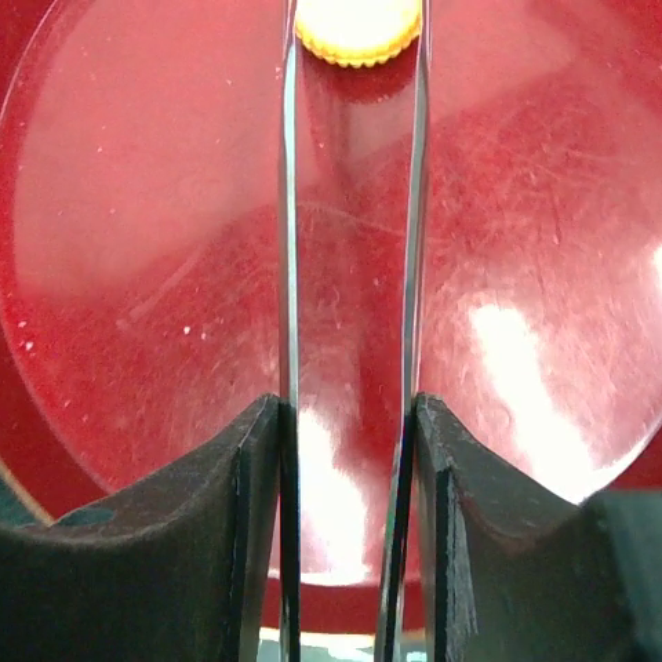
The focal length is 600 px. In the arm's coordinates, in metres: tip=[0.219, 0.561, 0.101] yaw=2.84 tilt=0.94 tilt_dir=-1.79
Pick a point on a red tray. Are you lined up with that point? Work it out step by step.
Red tray: at (615, 168)
Going straight down, the gripper lands at: (374, 396)
Gap right in the image ~ 0.088 m
Gap up in the image ~ 0.082 m
Image right, in the arm's axes = (cos(yaw), sin(yaw)) = (cos(2.84), sin(2.84)) = (-0.955, 0.297)
Image up, in the arm's axes = (-sin(yaw), cos(yaw)) = (-0.297, -0.955)
Move = gap right * image right + gap up * image up = 0.088 * (-0.955, 0.297) + 0.082 * (-0.297, -0.955) = (-0.108, -0.052) m
Goal = tip + move = (0.219, 0.561) + (-0.108, -0.052) = (0.111, 0.509) m
Distance to move = sqrt((-0.108)**2 + (-0.052)**2) = 0.120 m
Lined up (within 0.02 m)? 0.120 >= 0.02, so no
